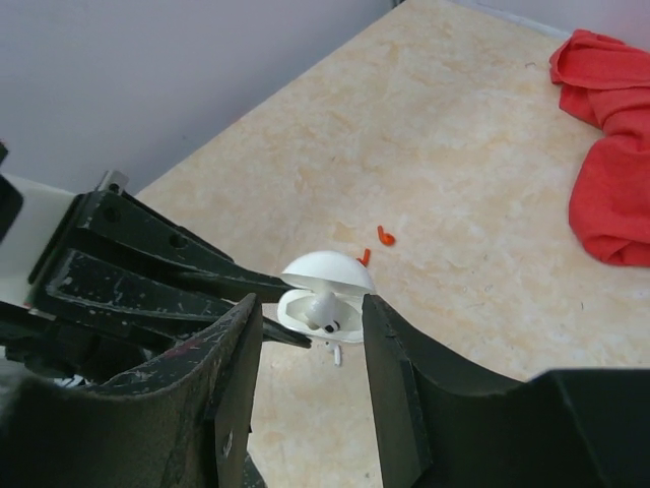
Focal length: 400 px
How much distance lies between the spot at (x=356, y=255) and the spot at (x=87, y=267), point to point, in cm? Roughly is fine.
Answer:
36 centimeters.
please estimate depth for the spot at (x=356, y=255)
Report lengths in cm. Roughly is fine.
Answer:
50 centimeters.
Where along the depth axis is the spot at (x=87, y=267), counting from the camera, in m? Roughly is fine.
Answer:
0.18 meters.
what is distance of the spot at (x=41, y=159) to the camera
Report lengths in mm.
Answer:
606 millimeters.
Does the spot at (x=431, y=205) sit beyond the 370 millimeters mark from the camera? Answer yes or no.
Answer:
Yes.
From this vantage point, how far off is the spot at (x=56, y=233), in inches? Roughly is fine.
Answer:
7 inches.
